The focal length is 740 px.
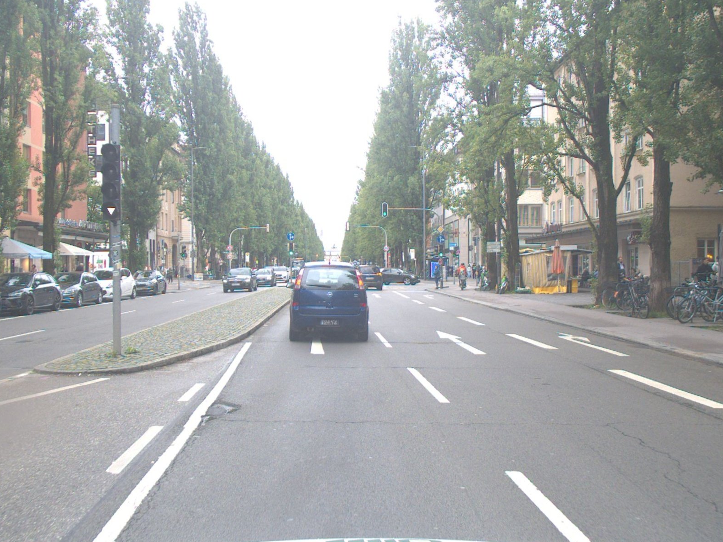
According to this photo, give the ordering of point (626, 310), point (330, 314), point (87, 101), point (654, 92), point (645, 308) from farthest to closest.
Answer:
point (87, 101) → point (645, 308) → point (626, 310) → point (654, 92) → point (330, 314)

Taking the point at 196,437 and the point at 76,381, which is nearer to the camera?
the point at 196,437

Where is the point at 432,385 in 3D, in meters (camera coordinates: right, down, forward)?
(0.95, 1.45, 9.89)

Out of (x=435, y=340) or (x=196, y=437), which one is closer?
(x=196, y=437)

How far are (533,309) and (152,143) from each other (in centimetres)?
4404

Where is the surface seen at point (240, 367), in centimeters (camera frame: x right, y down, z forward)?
(-189, 144, 1149)

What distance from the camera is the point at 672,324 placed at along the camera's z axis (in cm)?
1965

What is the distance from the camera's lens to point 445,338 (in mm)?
15954

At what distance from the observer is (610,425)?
7408mm

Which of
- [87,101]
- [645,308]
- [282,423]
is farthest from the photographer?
[87,101]

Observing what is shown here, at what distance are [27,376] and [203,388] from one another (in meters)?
2.66

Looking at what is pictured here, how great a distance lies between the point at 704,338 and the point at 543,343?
3.82 meters

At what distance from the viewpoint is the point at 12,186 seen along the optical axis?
110ft

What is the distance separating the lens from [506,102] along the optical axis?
26610 mm

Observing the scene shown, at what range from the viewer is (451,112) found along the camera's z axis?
167ft

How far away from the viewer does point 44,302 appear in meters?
26.8

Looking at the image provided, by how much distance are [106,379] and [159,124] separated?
51881 mm

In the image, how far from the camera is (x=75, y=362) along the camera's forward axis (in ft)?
36.5

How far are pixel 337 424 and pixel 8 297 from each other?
68.8ft

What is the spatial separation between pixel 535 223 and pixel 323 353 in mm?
70032

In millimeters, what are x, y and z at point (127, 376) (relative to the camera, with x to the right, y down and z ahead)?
(-3207, 1384, 10055)

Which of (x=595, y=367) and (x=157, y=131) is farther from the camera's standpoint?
(x=157, y=131)

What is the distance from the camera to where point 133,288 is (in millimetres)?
38457
